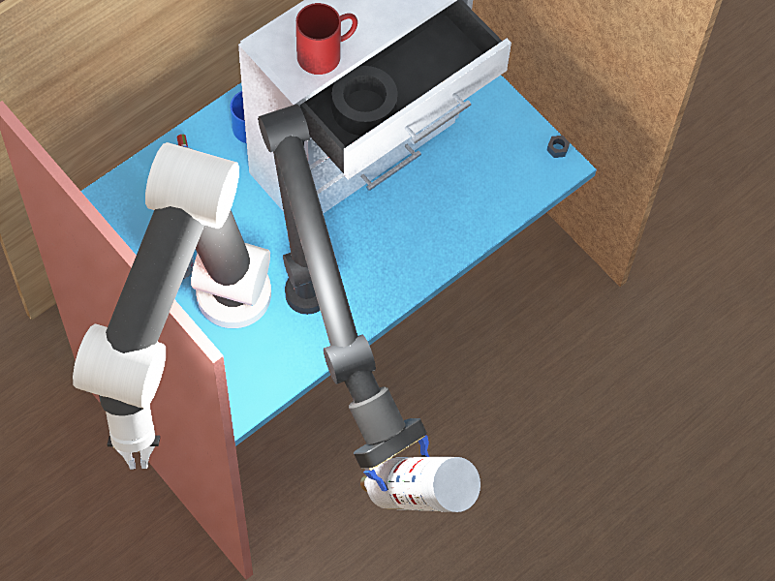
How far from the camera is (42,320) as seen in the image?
420.5cm

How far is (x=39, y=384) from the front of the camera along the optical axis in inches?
162.70

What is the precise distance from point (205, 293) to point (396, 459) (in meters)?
0.56

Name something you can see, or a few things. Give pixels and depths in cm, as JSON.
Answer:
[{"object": "bottle", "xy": [425, 484], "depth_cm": 284.2}, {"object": "nut", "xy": [555, 151], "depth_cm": 349.6}]

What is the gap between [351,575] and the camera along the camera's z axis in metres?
3.95

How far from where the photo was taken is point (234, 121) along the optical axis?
345.6cm

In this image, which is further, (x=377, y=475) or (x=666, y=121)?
(x=666, y=121)

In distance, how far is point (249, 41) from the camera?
307.7 cm

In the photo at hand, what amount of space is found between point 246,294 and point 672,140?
1.02 m

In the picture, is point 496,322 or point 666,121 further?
point 496,322

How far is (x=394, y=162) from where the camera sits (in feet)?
11.39

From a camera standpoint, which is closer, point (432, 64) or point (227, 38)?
point (432, 64)

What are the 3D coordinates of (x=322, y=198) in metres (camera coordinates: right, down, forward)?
(-0.124, -0.176, 3.367)

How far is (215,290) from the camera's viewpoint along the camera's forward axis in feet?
10.61

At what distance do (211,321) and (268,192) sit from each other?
294 mm

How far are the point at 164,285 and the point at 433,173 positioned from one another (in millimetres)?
875

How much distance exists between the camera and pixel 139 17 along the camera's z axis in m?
3.55

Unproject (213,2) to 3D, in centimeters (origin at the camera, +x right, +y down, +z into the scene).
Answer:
(-36.4, -60.3, 370.0)
